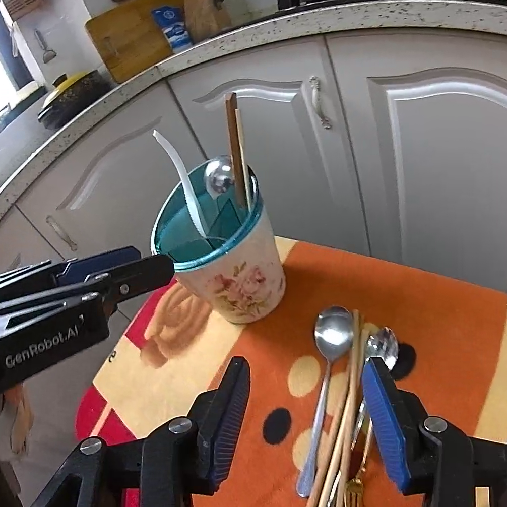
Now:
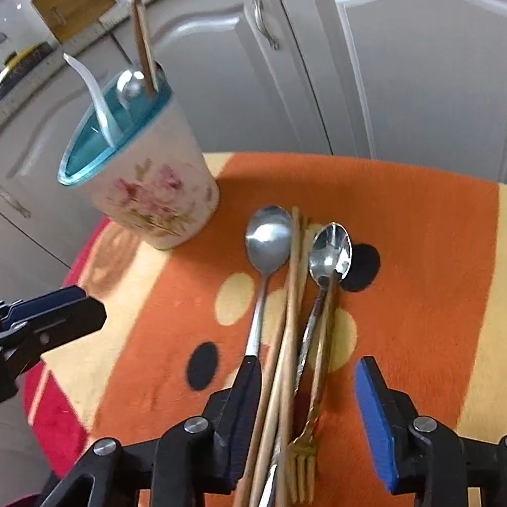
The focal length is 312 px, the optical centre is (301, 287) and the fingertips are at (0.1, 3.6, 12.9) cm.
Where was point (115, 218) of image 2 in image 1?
[203, 298]
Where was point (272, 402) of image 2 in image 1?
[335, 455]
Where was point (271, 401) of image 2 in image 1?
[334, 455]
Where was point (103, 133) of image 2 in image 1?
[191, 215]
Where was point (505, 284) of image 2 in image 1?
[505, 377]
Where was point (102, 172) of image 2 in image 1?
[205, 267]
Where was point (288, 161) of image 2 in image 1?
[346, 261]
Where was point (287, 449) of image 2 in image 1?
[344, 487]
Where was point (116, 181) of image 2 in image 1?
[216, 276]
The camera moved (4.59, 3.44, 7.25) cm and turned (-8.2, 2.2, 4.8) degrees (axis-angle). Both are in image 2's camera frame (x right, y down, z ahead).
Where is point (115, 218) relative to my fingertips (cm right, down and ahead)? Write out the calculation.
Match in image 1: (203, 298)
Lens distortion: too large to triangulate
Depth ≈ 22.3 cm
Right of the camera ≈ -15.6 cm
Down from the camera ≈ -5.8 cm
Offset = (right, down, depth) - fingertips = (-15.6, -5.8, 22.3) - (0.1, 3.6, 12.9) = (-15.7, -9.4, 9.4) cm
Would closing now pinch that exact spot? no
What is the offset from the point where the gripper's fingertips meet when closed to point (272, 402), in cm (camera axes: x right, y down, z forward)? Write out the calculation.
Match in image 1: (335, 455)
Lens distortion: too large to triangulate
Depth ≈ 17.4 cm
Right of the camera ≈ -1.7 cm
Down from the camera ≈ 6.8 cm
Offset = (right, down, depth) - fingertips = (-1.7, 6.8, 17.4) - (0.1, 3.6, 12.9) = (-1.8, 3.2, 4.5) cm
Would closing now pinch that exact spot? no
